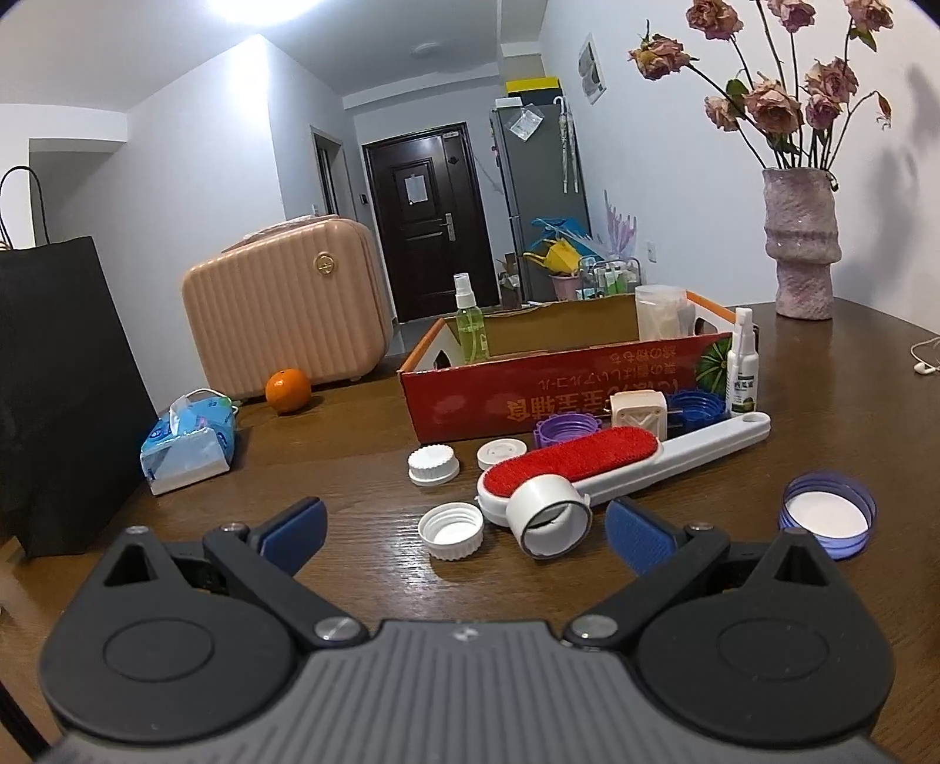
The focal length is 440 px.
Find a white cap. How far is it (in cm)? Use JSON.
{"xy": [451, 532], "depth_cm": 25.9}
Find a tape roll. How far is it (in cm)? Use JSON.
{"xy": [550, 520], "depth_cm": 23.4}
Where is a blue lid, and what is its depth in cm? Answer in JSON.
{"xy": [826, 520], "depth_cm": 18.9}
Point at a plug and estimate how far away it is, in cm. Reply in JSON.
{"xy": [638, 412], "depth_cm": 30.9}
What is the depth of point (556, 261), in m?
2.672
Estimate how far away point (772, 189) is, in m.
0.499
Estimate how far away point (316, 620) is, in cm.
6.1
